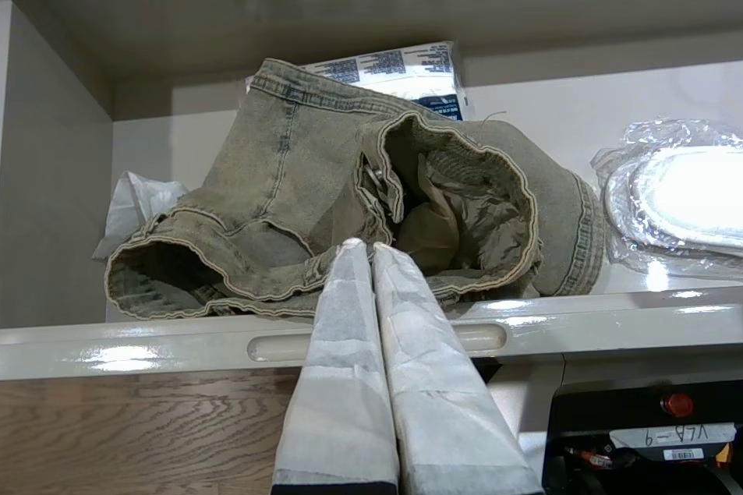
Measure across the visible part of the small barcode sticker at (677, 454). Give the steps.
True size ≈ 4.0 cm
Edges: (663, 455), (702, 453)
Size in the image = √((702 - 663)² + (455 - 453)²) = 39 px
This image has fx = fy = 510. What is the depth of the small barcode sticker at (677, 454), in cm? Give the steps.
Distance from the camera = focal length · true size / size in the image = 510 · 4.0 / 39 = 52.3 cm
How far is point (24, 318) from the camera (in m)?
0.373
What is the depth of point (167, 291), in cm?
34.9
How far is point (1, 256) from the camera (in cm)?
35.0
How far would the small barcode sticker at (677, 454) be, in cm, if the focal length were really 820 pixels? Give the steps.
Distance from the camera = focal length · true size / size in the image = 820 · 4.0 / 39 = 84.1 cm
